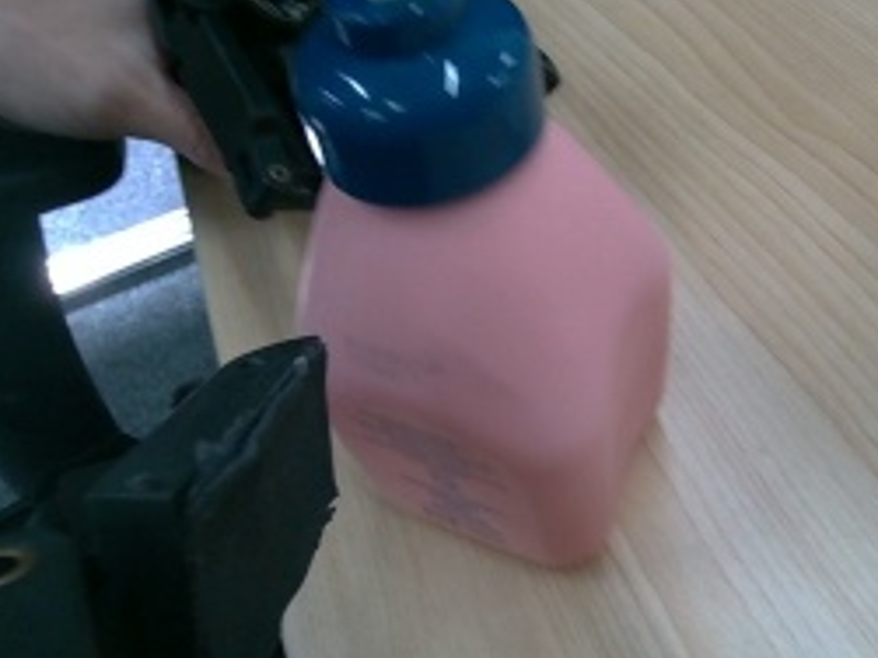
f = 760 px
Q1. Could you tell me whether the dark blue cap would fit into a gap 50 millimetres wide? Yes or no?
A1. Yes

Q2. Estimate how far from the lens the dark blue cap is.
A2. Maybe 106 millimetres.

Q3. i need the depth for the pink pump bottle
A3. Roughly 127 millimetres from the viewpoint.

